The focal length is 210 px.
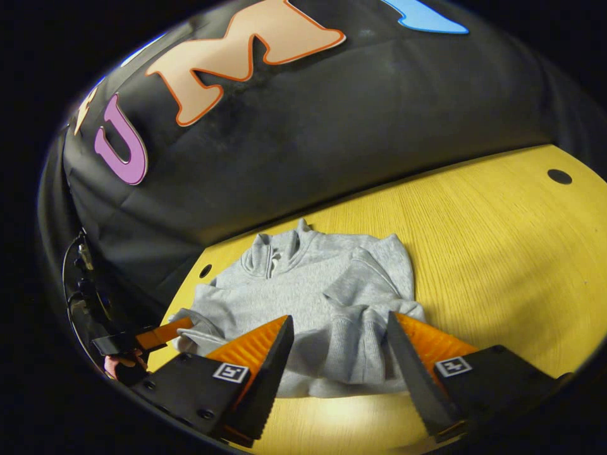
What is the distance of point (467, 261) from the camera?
0.516 feet

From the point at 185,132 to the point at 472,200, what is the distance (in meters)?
0.537

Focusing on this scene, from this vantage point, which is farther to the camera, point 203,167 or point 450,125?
point 203,167

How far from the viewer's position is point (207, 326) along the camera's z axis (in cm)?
26.1

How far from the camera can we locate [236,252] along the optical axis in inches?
18.58

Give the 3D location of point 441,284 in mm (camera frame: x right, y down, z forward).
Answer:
(135, 64, 160)

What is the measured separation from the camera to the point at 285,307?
244 millimetres

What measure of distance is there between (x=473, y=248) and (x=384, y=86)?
0.310 meters

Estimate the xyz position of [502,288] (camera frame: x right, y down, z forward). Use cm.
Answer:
(18.0, 6.5, 11.1)

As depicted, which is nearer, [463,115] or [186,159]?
[463,115]

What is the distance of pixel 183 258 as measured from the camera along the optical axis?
0.632 metres

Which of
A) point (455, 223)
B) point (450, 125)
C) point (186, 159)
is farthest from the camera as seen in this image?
point (186, 159)

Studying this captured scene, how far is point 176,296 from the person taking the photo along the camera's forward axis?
0.507 meters

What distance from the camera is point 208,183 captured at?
424mm

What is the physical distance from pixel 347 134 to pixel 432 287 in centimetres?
29.8

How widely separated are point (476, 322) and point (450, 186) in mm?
240

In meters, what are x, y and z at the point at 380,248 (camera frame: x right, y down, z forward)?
(0.087, 0.028, 0.220)

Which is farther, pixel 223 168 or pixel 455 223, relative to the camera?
pixel 223 168

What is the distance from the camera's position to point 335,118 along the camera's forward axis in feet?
0.980

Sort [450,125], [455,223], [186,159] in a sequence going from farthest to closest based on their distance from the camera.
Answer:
[186,159] → [450,125] → [455,223]

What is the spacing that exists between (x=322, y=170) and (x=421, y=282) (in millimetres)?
280

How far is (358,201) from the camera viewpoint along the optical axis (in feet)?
1.182

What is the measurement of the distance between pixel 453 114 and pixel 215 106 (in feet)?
1.433
